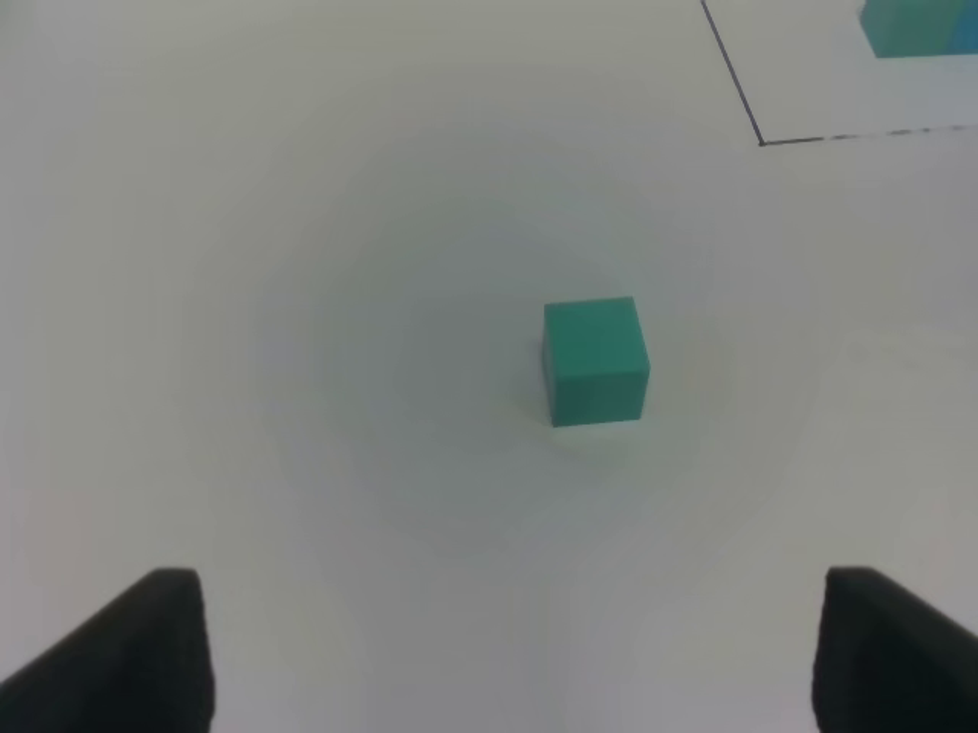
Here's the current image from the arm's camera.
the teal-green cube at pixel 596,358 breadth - 0.044 meters
